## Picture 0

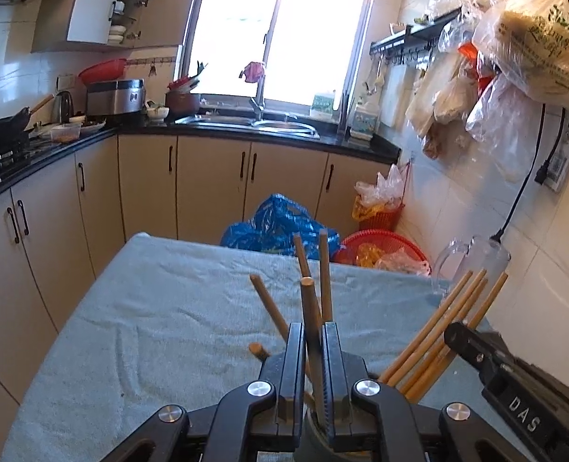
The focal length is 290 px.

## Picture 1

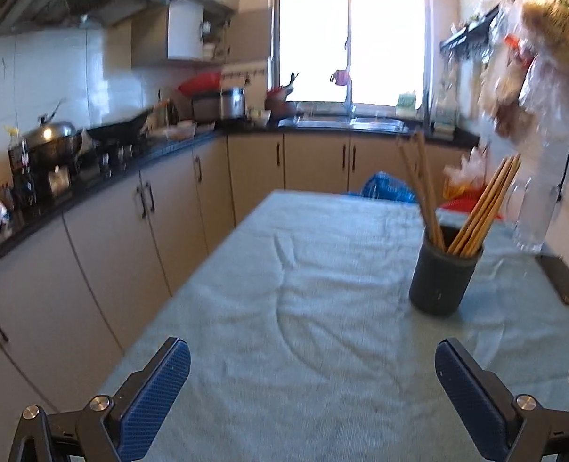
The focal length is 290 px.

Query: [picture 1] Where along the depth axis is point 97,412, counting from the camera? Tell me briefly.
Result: Estimated at 5.8 cm.
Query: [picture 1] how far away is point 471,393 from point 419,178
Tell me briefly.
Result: Close to 26.5 cm.
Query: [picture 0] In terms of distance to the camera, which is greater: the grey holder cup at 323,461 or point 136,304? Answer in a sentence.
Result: Point 136,304 is more distant.
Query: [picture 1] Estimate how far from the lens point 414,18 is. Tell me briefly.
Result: Close to 152.1 cm.
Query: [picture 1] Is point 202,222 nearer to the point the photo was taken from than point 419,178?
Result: no
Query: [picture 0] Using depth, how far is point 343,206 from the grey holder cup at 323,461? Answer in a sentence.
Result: I'd say 132.6 cm.
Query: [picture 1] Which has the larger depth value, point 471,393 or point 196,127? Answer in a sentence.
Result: Point 196,127 is further.
